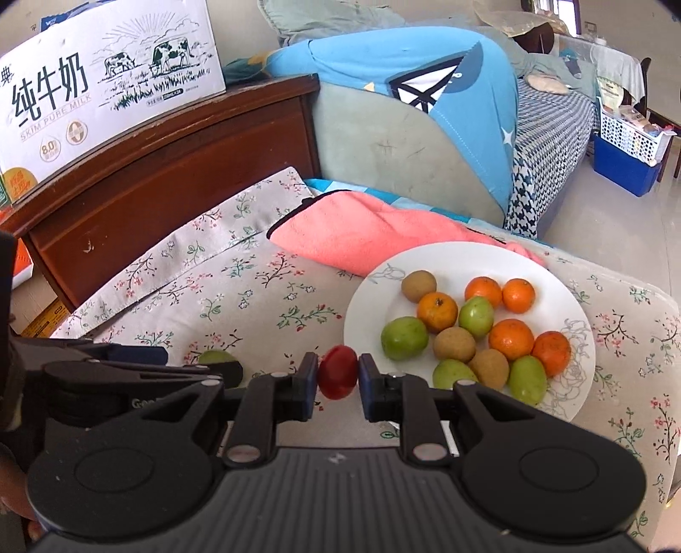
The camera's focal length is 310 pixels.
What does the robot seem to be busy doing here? It seems to be sorting or moving small fruits with its gripper.
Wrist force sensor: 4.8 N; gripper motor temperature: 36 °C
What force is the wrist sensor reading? 4.8 N
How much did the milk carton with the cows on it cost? Can't tell from the photo.
The spot at (422, 187) is how far from the camera? (Unit: cm) Just the number. 41.5
Which is farther away in this picture, the small red fruit near (339, 371) or the white plate near (366, 306)? white plate
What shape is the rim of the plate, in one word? Round
Say the depth of the spot at (459, 300). (Unit: cm) Just the number. 25.7
